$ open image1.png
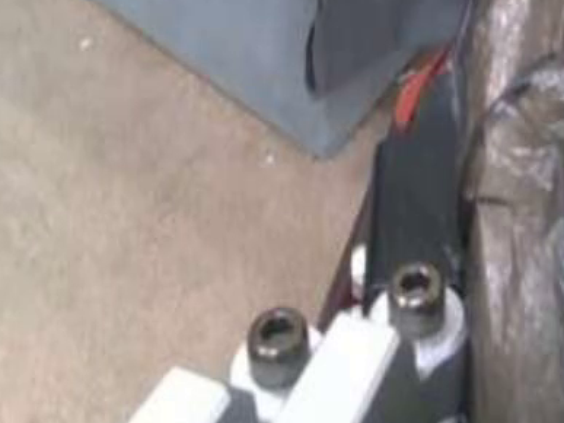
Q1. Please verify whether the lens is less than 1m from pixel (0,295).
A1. yep

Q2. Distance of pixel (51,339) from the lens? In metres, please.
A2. 0.596

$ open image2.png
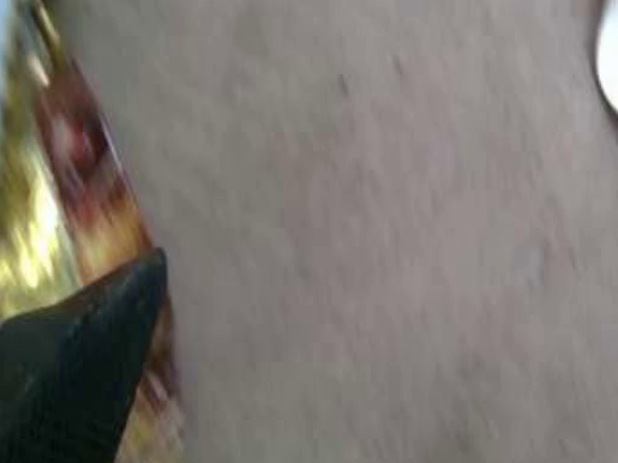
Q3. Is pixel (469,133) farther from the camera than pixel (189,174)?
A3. yep

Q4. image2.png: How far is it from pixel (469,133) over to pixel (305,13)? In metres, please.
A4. 0.074

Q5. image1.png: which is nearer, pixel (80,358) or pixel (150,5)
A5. pixel (80,358)

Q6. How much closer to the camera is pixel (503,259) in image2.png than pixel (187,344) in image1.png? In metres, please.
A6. 0.369

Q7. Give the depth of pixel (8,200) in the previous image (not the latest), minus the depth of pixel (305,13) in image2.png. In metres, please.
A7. 0.451

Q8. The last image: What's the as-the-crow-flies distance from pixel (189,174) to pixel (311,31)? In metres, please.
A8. 0.060

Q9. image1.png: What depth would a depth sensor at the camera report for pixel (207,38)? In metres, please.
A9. 0.697

